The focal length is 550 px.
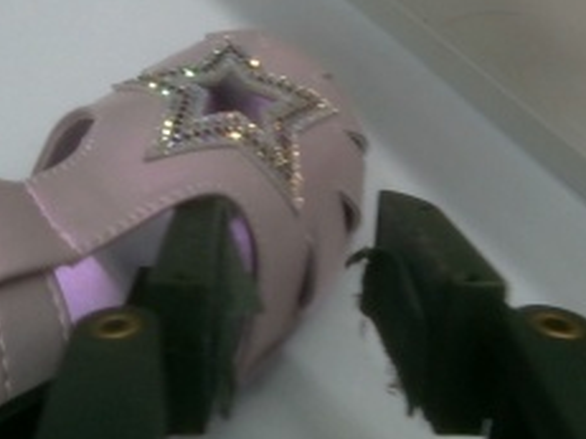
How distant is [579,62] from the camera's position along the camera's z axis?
21.3cm

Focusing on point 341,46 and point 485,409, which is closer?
point 485,409

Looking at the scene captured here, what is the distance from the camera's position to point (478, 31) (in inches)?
8.28

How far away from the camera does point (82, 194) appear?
0.089 m

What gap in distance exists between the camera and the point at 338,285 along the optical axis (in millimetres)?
151

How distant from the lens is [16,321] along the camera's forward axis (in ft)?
0.224

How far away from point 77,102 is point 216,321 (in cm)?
11.9

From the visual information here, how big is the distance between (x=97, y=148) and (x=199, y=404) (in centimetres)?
5.5

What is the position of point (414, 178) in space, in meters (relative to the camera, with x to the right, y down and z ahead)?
(0.038, -0.013, 0.176)

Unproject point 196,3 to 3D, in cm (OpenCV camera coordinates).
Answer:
(-3.6, -8.0, 19.8)

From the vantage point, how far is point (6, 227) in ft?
0.276

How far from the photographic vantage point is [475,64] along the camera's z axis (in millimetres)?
199

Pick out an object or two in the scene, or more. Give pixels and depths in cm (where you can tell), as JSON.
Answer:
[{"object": "star", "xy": [227, 112]}, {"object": "white stand", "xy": [526, 46], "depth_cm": 21.1}]

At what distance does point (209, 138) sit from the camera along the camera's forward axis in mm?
108

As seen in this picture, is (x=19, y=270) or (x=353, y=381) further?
(x=353, y=381)

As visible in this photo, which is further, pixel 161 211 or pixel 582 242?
pixel 582 242

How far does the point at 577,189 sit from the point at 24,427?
0.179m
